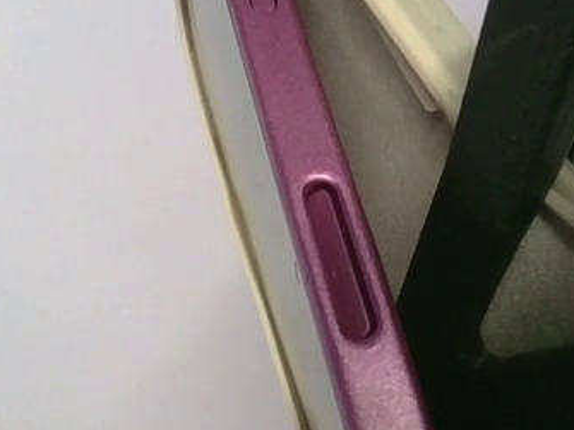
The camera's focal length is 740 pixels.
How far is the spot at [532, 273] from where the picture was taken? Close to 3.3 in.
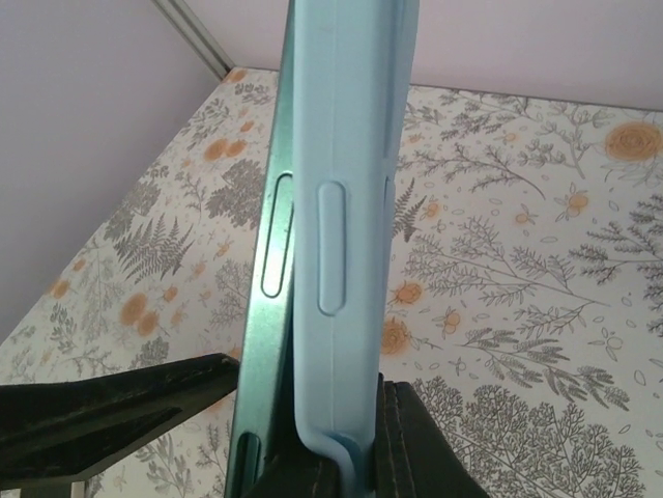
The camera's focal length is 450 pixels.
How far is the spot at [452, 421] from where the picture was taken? Close to 11.5 in.
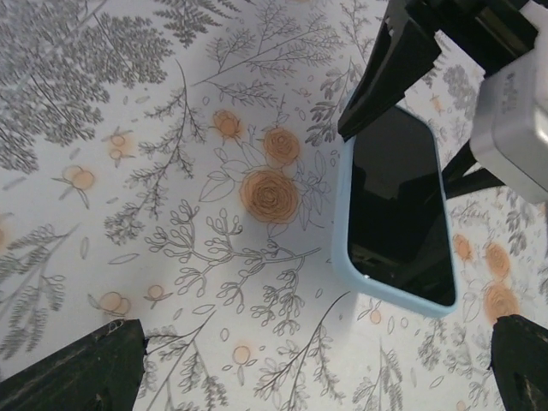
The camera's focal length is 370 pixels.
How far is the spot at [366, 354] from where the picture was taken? Close to 8.7 in.
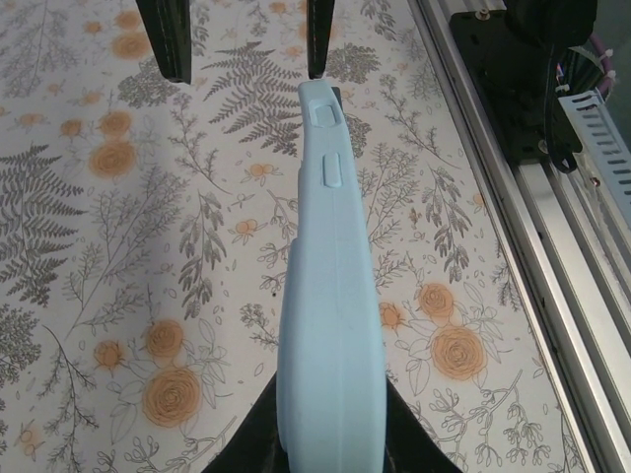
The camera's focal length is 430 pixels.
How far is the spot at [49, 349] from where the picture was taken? Close to 12.0 in.
